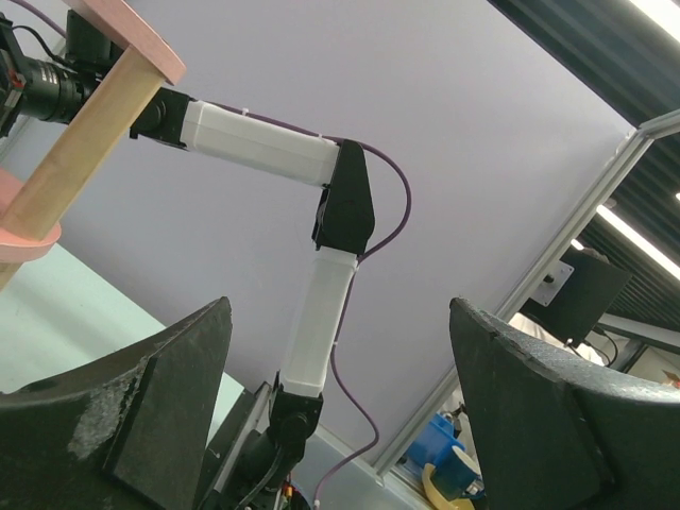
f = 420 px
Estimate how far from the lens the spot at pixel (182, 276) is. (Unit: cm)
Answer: 85.3cm.
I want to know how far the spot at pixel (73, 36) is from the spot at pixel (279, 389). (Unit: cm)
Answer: 45.3cm.
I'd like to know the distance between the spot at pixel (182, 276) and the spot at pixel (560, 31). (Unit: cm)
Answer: 271.5cm.
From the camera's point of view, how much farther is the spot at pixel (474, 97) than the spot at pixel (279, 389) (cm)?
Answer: 34.3cm.
